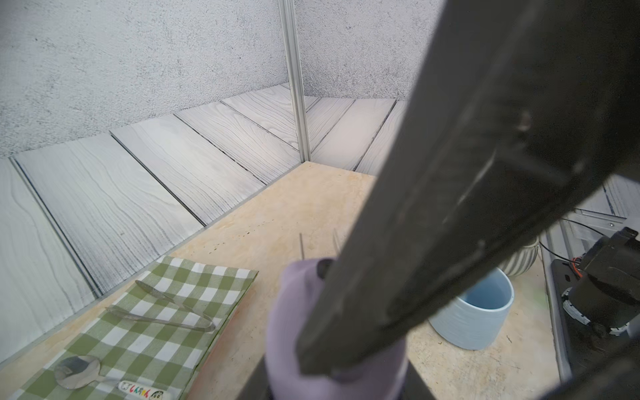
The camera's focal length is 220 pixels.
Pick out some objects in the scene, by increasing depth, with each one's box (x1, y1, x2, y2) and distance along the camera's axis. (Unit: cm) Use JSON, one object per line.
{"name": "spoon", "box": [54, 356, 172, 400], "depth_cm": 29.7}
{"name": "green checkered cloth", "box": [10, 256, 257, 400], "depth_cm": 31.9}
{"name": "metal tongs", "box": [106, 280, 216, 332], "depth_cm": 35.2}

